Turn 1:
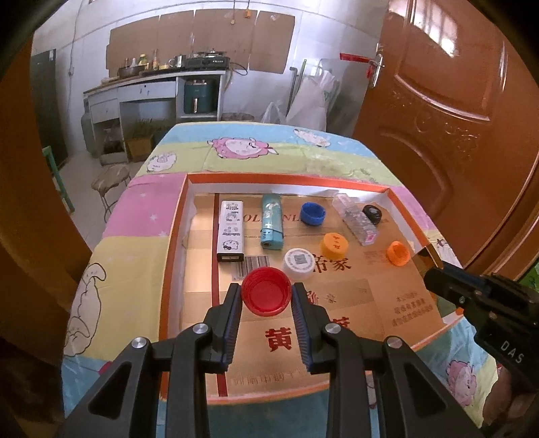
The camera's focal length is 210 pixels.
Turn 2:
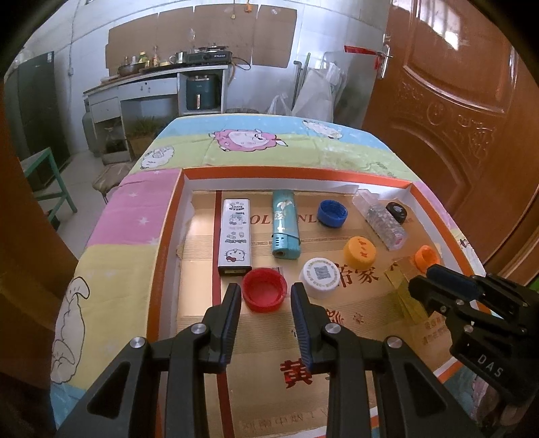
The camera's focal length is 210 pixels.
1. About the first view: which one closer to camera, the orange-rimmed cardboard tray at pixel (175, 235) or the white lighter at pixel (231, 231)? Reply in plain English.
That's the orange-rimmed cardboard tray.
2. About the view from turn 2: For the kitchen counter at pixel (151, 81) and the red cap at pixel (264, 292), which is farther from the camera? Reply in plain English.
The farther one is the kitchen counter.
